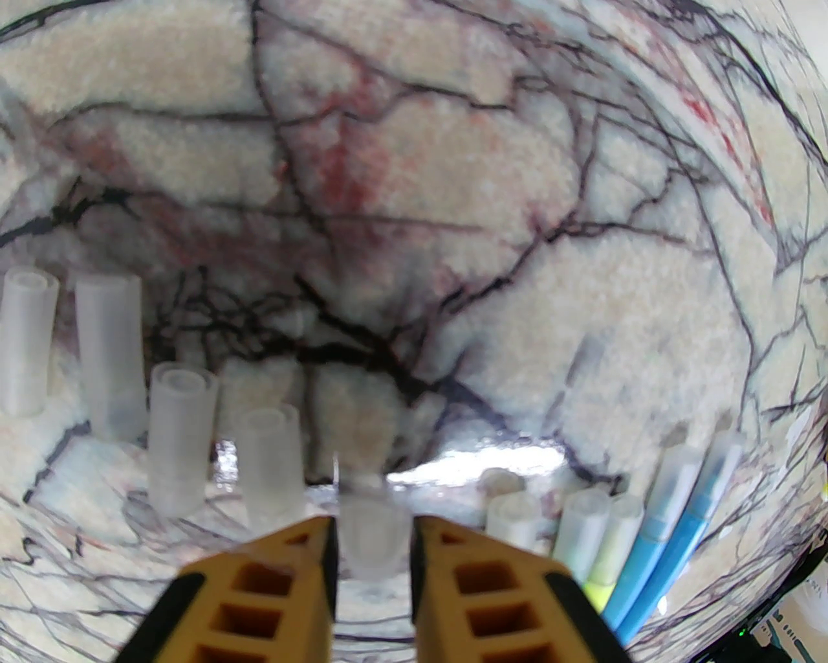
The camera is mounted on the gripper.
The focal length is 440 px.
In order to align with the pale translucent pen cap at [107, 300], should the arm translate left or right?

The pale translucent pen cap at [107, 300]? left.

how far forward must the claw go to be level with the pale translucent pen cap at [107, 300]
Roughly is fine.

It's 1cm.

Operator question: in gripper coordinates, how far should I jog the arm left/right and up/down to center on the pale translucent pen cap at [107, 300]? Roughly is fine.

Go 5cm to the left and 5cm up.

